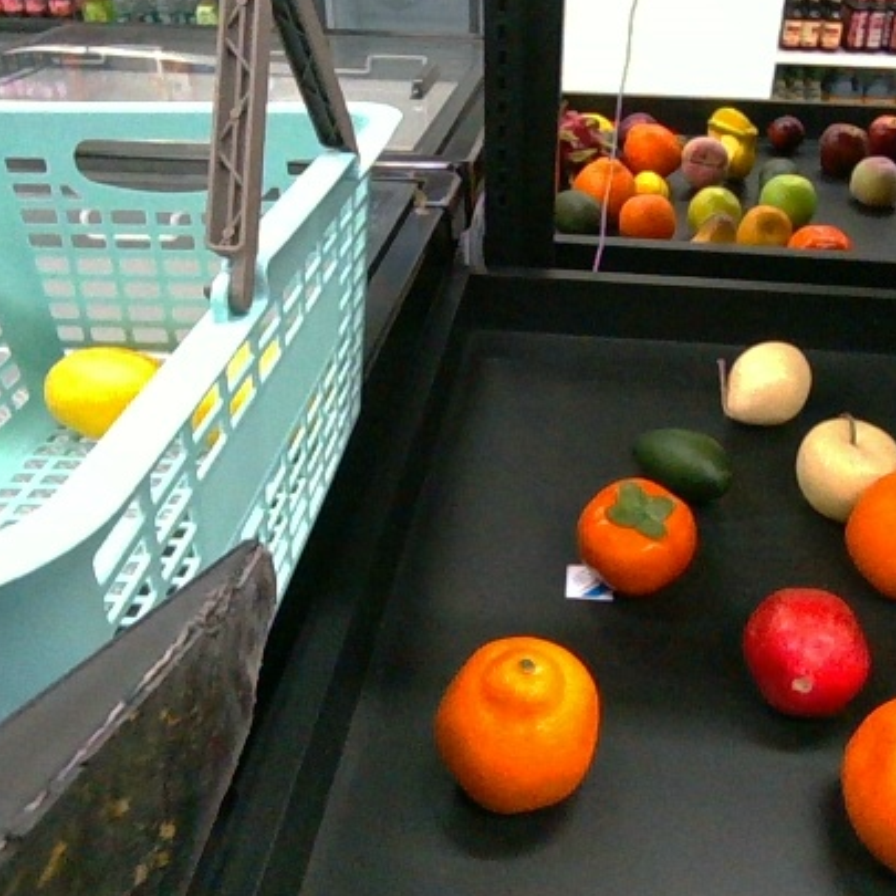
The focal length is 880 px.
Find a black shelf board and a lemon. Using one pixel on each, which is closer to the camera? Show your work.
Black shelf board: at (503, 605), depth ≈ 64.3 cm
Lemon: at (100, 390), depth ≈ 51.9 cm
Depths: 51.9 < 64.3
Closer to the camera: lemon
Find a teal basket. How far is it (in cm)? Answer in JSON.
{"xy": [171, 494], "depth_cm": 27.1}
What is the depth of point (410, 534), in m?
0.71
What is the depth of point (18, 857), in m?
0.06
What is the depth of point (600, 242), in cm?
101.9
